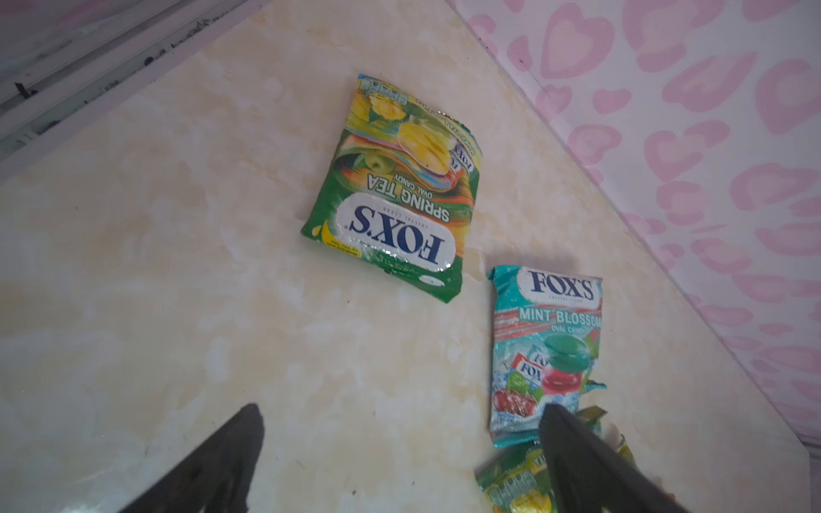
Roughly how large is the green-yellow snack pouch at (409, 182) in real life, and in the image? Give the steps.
True span ≈ 14.1 cm
Edges: (378, 266), (436, 111)
Span in pixels = √((436 − 378)² + (266 − 111)²) = 165 px
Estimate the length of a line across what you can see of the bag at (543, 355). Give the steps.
True span ≈ 10.4 cm
Edges: (492, 356), (598, 355)
Span in pixels = √((598 − 492)² + (356 − 355)²) = 106 px
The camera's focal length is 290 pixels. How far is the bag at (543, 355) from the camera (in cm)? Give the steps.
Depth = focal length × true span ÷ span in pixels = 290 × 10.4 ÷ 106 = 28.5 cm
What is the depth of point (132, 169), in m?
0.177
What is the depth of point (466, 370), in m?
0.257
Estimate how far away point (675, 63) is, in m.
0.294
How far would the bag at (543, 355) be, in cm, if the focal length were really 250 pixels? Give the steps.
Depth = focal length × true span ÷ span in pixels = 250 × 10.4 ÷ 106 = 24.5 cm
